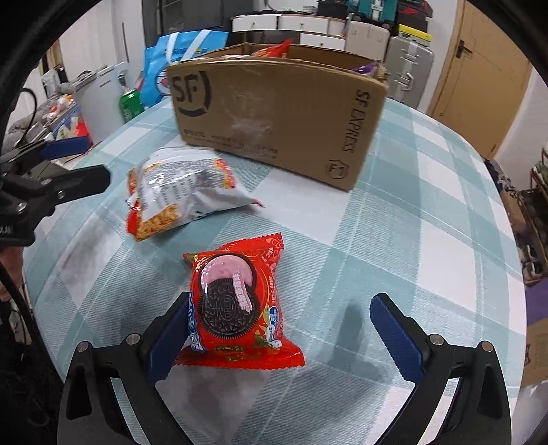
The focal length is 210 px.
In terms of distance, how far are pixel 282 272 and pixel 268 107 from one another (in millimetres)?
131

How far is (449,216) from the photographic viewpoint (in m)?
0.19

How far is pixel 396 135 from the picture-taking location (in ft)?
0.92

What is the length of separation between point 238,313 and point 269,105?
0.499 ft

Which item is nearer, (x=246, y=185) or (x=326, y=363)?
(x=326, y=363)

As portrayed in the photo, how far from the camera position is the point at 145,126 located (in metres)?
0.27

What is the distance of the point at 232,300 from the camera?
0.09m

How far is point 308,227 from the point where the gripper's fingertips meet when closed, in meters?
0.06

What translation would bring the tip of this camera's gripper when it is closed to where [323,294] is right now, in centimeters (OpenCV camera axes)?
(2.6, 0.2, 0.7)

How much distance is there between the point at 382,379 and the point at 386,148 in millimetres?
271

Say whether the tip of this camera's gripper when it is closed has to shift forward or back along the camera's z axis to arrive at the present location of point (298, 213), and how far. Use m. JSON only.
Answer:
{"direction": "forward", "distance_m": 0.043}

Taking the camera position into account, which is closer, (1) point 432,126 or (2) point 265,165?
(2) point 265,165

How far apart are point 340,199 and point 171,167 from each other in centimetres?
14.3

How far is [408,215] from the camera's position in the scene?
0.18m

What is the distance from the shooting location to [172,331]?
7.7 centimetres

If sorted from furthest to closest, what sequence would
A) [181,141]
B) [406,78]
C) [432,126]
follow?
[406,78]
[432,126]
[181,141]

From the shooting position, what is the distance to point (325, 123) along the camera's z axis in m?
0.14

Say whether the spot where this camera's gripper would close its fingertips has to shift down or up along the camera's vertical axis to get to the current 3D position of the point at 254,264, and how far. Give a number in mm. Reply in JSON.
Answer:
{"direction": "up", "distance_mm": 23}

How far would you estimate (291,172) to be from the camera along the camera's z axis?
0.657 ft

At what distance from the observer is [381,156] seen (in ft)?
0.77

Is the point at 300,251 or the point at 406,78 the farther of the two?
the point at 406,78

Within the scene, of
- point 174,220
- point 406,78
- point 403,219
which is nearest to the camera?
point 174,220

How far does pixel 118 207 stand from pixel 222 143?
13.2 centimetres

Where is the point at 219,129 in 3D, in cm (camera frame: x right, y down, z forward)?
(-6.6, -10.9, 18.7)

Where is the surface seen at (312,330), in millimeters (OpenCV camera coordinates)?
(18, 59, 122)

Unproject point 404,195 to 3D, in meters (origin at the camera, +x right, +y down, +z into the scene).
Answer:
(0.129, -0.045, 0.197)

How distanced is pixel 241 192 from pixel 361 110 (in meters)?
0.10
